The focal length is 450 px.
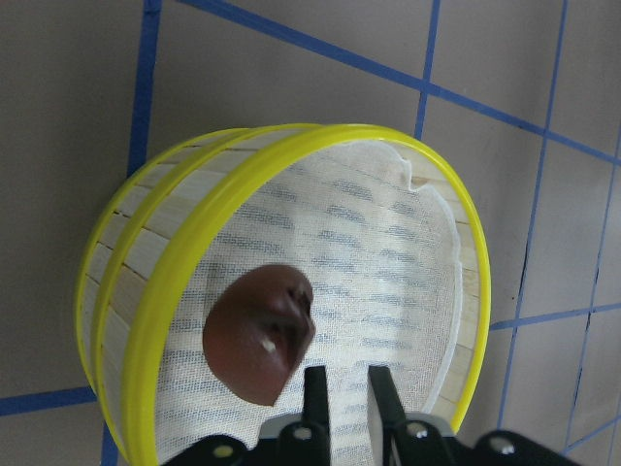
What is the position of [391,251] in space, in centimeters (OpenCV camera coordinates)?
(4.7, 1.2, 27.4)

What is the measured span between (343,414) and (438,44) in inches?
12.80

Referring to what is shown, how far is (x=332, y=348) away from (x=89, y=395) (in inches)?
5.73

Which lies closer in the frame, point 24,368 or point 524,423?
point 24,368

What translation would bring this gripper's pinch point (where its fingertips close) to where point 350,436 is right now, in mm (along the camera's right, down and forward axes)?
(10, 65, 111)

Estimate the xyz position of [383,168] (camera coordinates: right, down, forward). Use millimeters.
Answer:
(38, -35, 247)

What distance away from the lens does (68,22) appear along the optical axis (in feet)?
0.760

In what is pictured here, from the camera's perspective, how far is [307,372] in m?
0.151

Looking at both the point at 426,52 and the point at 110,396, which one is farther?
the point at 426,52

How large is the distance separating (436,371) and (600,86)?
21.15 inches

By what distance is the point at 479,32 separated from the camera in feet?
1.445

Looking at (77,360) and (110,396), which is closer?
(110,396)

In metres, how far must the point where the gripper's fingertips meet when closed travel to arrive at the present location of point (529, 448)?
0.068

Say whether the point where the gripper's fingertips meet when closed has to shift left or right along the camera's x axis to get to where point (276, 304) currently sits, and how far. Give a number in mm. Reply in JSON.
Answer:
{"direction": "left", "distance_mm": 29}

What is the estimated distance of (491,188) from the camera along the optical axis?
491mm

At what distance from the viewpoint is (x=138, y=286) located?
17.4cm

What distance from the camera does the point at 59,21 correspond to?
229mm

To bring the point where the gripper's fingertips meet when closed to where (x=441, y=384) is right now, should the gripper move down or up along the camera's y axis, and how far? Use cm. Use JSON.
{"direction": "down", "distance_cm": 4.2}

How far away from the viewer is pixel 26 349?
0.241 m

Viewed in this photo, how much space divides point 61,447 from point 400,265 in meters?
0.226

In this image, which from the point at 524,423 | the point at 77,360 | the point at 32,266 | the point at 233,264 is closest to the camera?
the point at 233,264

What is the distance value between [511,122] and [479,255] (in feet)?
0.913

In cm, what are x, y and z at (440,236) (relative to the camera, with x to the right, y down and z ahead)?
(8.0, 0.3, 28.8)

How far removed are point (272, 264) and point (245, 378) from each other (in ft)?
0.178

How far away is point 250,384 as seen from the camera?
0.644 ft

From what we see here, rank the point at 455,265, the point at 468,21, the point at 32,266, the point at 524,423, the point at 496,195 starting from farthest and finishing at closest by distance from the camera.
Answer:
1. the point at 524,423
2. the point at 496,195
3. the point at 468,21
4. the point at 455,265
5. the point at 32,266

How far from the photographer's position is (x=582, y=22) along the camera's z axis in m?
0.566
